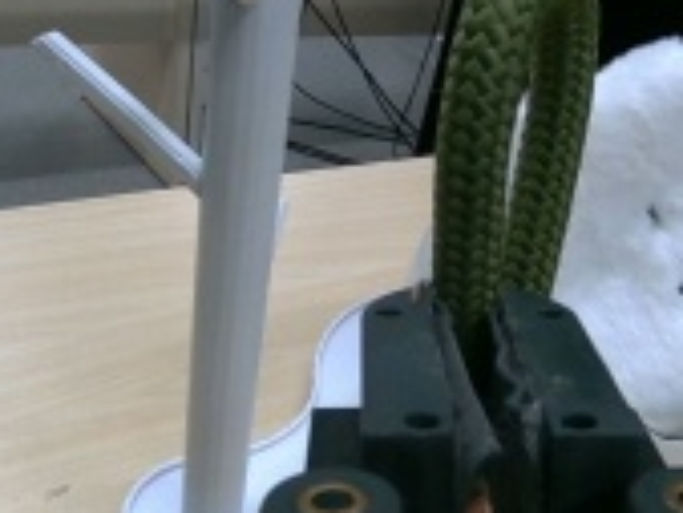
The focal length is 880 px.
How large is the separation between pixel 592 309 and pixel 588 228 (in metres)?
0.026

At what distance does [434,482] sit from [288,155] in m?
2.022

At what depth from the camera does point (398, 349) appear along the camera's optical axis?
9.6 centimetres

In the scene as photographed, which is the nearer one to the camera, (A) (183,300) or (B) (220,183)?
(B) (220,183)

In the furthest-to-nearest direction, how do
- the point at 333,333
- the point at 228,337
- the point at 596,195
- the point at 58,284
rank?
the point at 58,284, the point at 333,333, the point at 596,195, the point at 228,337

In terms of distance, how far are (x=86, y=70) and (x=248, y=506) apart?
153 millimetres

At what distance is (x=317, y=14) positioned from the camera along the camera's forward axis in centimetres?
181.9

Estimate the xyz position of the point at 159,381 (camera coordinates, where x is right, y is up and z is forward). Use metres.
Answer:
(-0.075, -0.053, 0.370)

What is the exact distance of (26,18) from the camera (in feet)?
5.157

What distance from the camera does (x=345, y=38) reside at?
1.899 metres

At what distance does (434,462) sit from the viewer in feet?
0.257

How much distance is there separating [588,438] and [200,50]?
68.97 inches

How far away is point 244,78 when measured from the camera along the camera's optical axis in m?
0.203

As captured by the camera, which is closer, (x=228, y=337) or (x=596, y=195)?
(x=228, y=337)

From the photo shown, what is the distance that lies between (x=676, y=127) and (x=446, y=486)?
23.2 cm

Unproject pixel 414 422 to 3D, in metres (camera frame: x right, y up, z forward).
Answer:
(0.007, -0.016, 0.082)

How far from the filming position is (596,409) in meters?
0.082

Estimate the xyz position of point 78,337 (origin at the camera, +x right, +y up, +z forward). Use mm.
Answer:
(-114, -36, 388)

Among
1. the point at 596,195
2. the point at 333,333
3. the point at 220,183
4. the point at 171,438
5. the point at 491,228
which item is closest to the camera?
the point at 491,228

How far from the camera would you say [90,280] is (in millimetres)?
428

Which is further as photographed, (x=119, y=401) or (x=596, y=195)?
(x=119, y=401)

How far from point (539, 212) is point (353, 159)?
1949mm

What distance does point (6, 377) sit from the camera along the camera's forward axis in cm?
35.8
